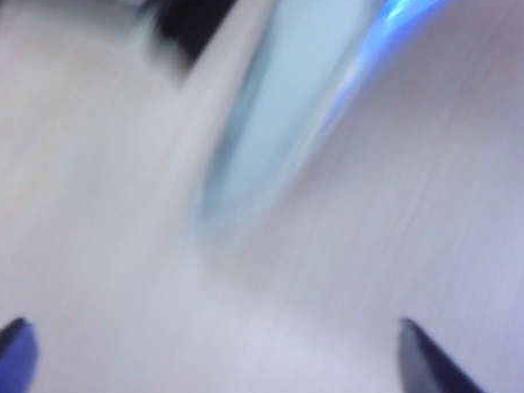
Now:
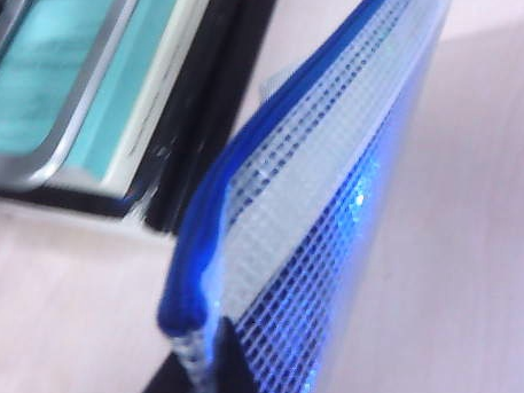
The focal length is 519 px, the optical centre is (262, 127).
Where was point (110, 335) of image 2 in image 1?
[102, 121]
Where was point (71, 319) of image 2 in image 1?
[68, 102]
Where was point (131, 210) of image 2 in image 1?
[147, 12]
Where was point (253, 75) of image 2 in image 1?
out of view
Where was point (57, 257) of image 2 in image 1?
[64, 49]
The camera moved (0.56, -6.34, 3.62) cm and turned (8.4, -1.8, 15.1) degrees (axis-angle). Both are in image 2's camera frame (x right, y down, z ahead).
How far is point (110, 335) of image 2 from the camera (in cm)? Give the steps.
Same point in image 1: (102, 121)
Lens distortion: small
Without the rotation = (102, 121) rotated by (-8.4, 1.8, -15.1) degrees = (131, 237)
Parallax in y = 237 - 335 = -98 px
Pixels from centre = 237 - 127 = 110 px
Depth = (focal length · move down - pixels from centre · move ahead) / parallax = (519 · (-6.34) - 110 · 3.62) / (-98) = (-3290.46 - 398.2) / (-98) = -3688.66 / (-98) = 37.6 cm
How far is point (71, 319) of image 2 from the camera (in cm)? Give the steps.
Same point in image 1: (68, 102)
Lens distortion: small
Without the rotation = (68, 102) rotated by (-8.4, 1.8, -15.1) degrees = (94, 227)
Parallax in y = 227 - 319 = -92 px
Pixels from centre = 227 - 127 = 100 px
Depth = (focal length · move down - pixels from centre · move ahead) / parallax = (519 · (-6.34) - 100 · 3.62) / (-92) = (-3290.46 - 362) / (-92) = -3652.46 / (-92) = 39.7 cm
